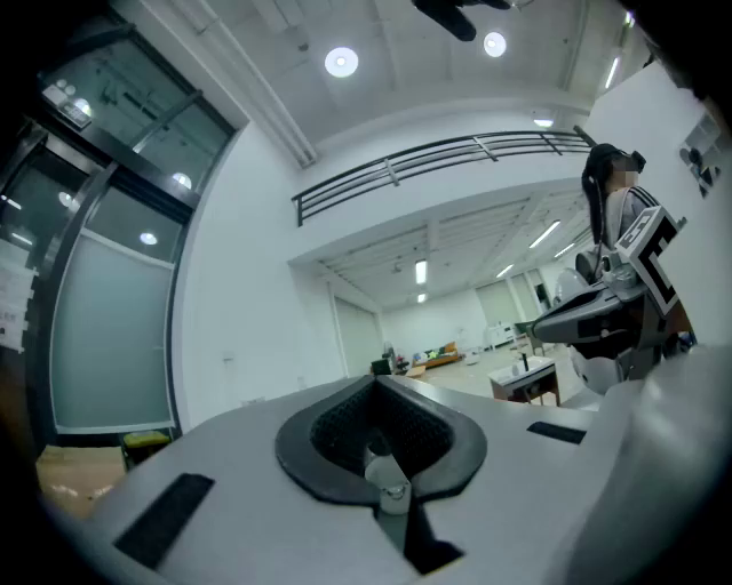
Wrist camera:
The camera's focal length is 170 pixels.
What's the z-distance of the spot at pixel [253, 395] from the camera (feet)? A rough figure will do.
4 ft

What's the range from the camera to the spot at pixel [511, 323] (feet)? A rough figure will do.
18 ft

Give me the range from the camera to the spot at pixel [430, 249]. [feet] A rough figure will do.
9 ft

the depth at the spot at pixel [221, 382] (feet)? A rough figure will do.
3 ft

